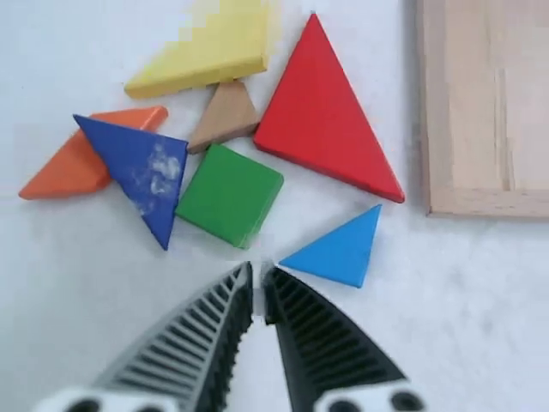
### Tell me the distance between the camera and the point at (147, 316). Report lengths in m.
Estimated at 0.165 metres.

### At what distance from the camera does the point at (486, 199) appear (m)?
About 0.157 metres from the camera.

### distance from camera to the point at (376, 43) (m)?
The point at (376, 43) sits about 0.183 metres away.

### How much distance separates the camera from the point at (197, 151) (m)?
That's 0.174 metres.

